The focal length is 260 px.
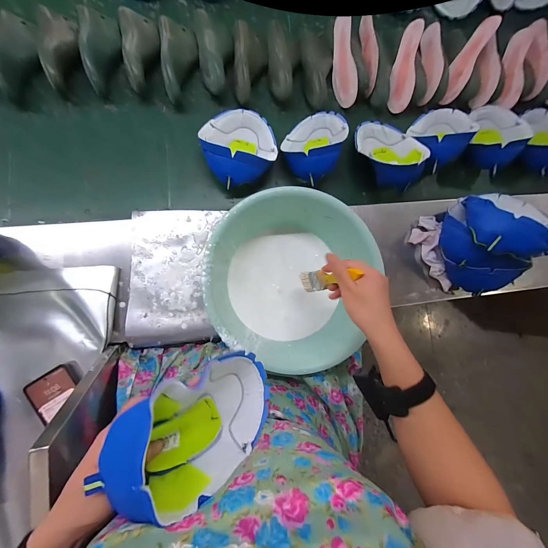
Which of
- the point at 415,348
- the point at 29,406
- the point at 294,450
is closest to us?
the point at 294,450

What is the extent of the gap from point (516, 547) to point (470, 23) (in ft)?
3.369

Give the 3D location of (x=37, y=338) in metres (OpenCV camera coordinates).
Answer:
(-0.422, 0.115, 0.466)

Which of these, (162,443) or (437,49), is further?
(437,49)

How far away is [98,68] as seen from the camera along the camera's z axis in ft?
1.768

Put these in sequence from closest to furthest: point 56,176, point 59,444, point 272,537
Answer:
point 272,537 < point 59,444 < point 56,176

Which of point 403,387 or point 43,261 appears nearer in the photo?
point 403,387

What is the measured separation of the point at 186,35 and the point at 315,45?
292mm

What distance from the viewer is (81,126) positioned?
0.560 meters

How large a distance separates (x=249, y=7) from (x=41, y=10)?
0.447 m

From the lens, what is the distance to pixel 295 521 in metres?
0.182

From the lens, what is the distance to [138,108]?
22.93 inches

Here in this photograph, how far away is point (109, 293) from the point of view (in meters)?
0.485

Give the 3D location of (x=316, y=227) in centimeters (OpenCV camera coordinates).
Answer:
(8.9, -9.7, 54.4)

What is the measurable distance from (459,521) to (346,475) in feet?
0.349

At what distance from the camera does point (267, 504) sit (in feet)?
0.632

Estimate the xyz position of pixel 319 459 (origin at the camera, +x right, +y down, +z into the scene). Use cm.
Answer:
(4.1, 17.0, 23.9)

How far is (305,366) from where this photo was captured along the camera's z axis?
17.10 inches

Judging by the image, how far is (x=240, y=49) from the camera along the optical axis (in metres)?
0.565

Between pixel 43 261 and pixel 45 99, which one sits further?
pixel 45 99

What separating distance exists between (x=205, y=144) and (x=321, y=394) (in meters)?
0.512

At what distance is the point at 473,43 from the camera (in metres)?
0.643

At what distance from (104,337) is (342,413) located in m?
0.435
